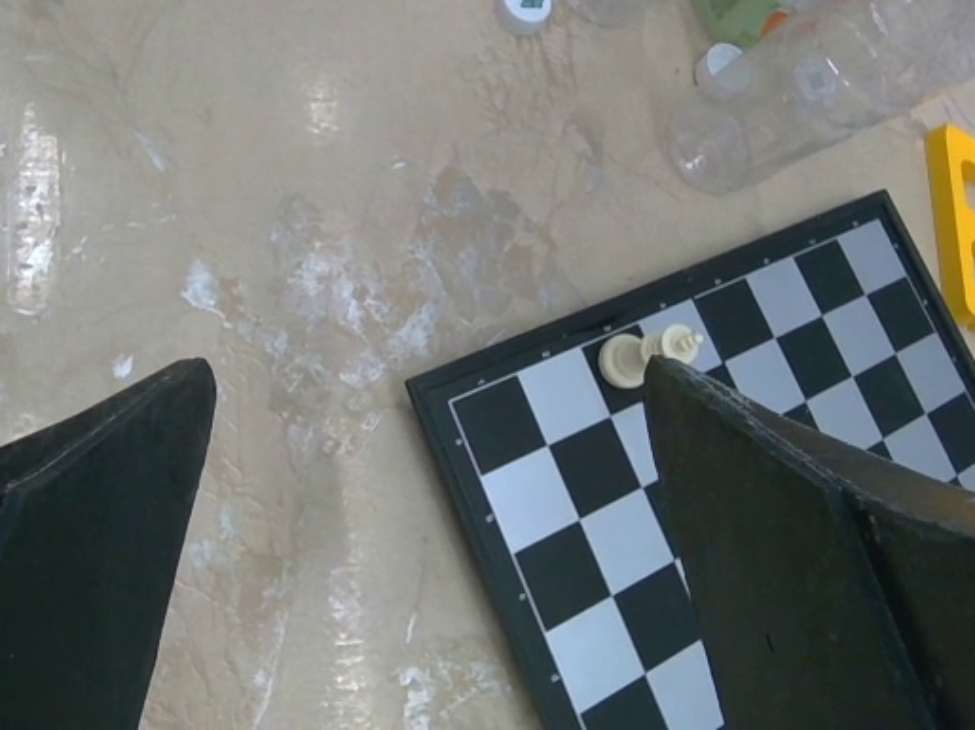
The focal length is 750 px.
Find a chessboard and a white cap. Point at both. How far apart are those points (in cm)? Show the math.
Chessboard: at (826, 323), depth ≈ 40.1 cm
White cap: at (526, 4), depth ≈ 41.4 cm
Gap in the image plane ≈ 23.9 cm
Depth gap = 41.4 − 40.1 = 1.3 cm
Straight-line distance = √(gap in the image plane² + depth gap²) = √(23.9² + 1.3²) = 23.9 cm
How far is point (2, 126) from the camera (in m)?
0.333
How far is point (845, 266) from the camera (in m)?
0.415
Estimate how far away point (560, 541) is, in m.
0.330
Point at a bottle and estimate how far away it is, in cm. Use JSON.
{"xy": [909, 27], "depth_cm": 28.6}
